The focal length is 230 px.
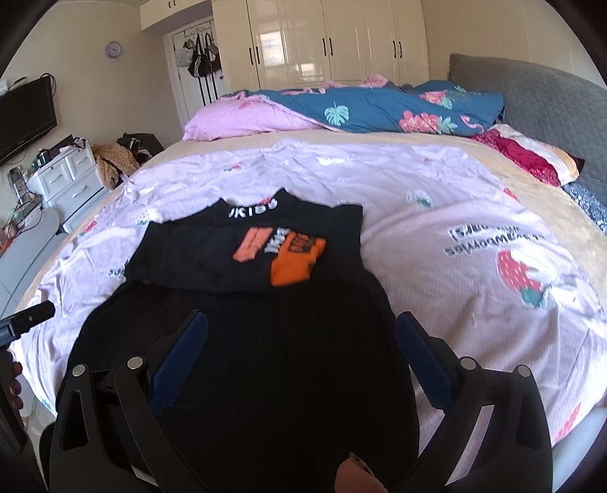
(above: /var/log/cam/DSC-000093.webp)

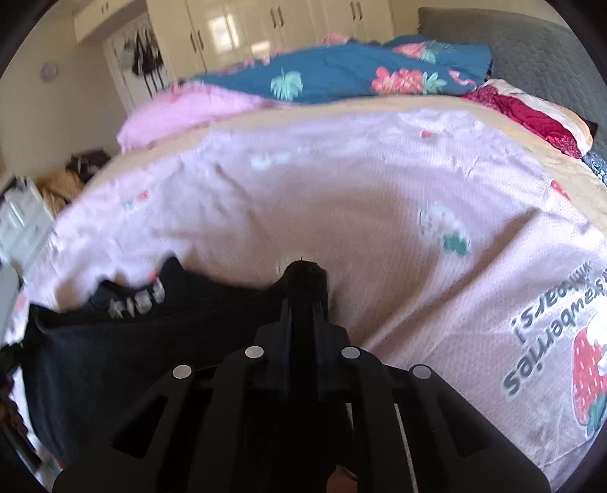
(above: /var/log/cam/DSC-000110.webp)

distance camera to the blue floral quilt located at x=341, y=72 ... 0.57 m
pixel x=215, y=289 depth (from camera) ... 0.18 m
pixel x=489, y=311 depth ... 0.13 m
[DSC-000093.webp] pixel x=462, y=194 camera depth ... 0.41 m
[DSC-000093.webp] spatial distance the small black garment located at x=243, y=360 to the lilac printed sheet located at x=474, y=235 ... 0.38 m
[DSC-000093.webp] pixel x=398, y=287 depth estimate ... 0.25 m
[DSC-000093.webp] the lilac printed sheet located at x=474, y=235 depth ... 0.30 m
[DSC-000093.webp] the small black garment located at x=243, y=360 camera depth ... 0.20 m
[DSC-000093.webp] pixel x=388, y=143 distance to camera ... 0.72 m
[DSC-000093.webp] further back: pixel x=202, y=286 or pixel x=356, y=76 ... Pixel x=356, y=76
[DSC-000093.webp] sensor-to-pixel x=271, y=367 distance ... 0.19 m
